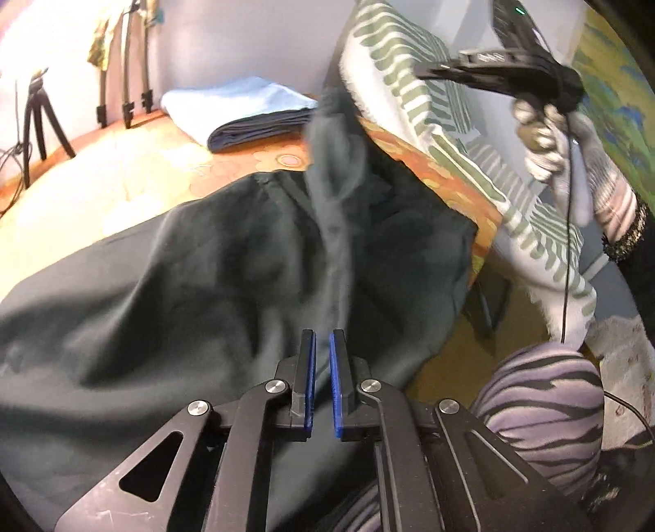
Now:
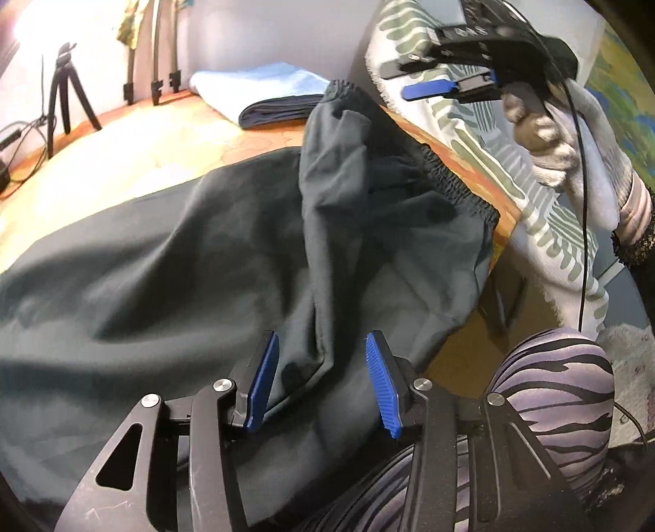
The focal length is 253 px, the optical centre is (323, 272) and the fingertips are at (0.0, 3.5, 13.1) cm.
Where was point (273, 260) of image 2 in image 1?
[238, 304]
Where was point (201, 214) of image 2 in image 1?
[164, 260]
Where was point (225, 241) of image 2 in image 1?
[190, 287]
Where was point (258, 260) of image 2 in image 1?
[223, 305]
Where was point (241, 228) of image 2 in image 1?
[205, 273]
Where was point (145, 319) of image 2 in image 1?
[123, 367]
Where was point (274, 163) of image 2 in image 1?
[239, 195]
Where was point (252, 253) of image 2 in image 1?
[217, 299]
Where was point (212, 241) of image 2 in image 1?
[177, 289]
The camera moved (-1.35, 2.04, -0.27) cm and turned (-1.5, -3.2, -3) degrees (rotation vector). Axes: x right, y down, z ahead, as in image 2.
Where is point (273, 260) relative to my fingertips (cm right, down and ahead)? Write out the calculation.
In image 1: (238, 304)
Lens distortion: small
With the camera's turn undone = (238, 304) rotated by (1.5, 3.2, 3) degrees = (252, 293)
Parallax in y = 293 - 260 = 33 px
Pixels from centre = 293 - 272 = 21 px
Depth = (focal length * move down - pixels from centre * move ahead) / parallax = (253 * 2.04 - 21 * (-0.27)) / 33 = (516.12 - (-5.67)) / 33 = 521.79 / 33 = 15.8 cm
Right of the camera = (x - centre x) * depth / focal length = (273 - 323) * 15.8 / 253 = -3.1 cm
Down from the camera = (y - centre y) * depth / focal length = (260 - 272) * 15.8 / 253 = -0.7 cm
Offset = (right, down, depth) - fingertips = (-3.1, -0.7, 15.8) - (0.0, 3.5, 13.1) = (-3.1, -4.2, 2.7) cm
Between the fingers? no
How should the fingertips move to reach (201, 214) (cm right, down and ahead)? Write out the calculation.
In image 1: (164, 260)
Lens distortion: too large to triangulate
Depth by eye ≈ 14.3 cm
Right of the camera ≈ -7.7 cm
Down from the camera ≈ -3.6 cm
Offset = (right, down, depth) - fingertips = (-7.7, -3.6, 14.3) - (0.0, 3.5, 13.1) = (-7.7, -7.1, 1.2) cm
Between the fingers? no
